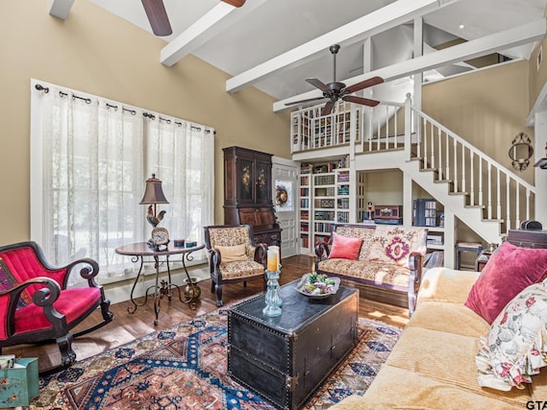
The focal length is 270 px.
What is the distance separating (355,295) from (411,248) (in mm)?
1526

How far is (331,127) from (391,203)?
208cm

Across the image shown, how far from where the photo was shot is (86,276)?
249cm

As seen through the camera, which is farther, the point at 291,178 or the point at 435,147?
the point at 291,178

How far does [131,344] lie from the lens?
7.46ft

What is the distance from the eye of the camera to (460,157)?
509cm

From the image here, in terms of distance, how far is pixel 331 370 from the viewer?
6.16 feet

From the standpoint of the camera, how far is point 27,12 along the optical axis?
262cm

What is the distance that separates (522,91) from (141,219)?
6.29 metres

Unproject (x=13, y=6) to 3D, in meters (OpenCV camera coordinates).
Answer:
(-2.52, -1.94, 2.55)

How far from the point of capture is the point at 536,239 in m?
2.48

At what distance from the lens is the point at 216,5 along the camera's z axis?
3020 millimetres

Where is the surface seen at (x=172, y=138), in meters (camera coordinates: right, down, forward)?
(-1.41, -0.93, 3.73)

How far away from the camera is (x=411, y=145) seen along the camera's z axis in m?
4.85

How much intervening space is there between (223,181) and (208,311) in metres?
2.25

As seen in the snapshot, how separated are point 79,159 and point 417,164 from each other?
475 centimetres

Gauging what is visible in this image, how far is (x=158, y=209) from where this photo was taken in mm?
3659

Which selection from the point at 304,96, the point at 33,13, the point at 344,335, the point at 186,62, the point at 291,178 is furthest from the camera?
the point at 291,178

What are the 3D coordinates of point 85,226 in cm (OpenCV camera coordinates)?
(-210, 23, 294)

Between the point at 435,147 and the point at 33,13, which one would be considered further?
the point at 435,147

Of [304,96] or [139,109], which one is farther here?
[304,96]

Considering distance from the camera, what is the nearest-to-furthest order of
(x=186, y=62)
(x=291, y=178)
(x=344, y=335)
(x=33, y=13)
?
1. (x=344, y=335)
2. (x=33, y=13)
3. (x=186, y=62)
4. (x=291, y=178)

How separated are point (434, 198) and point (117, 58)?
5.29m
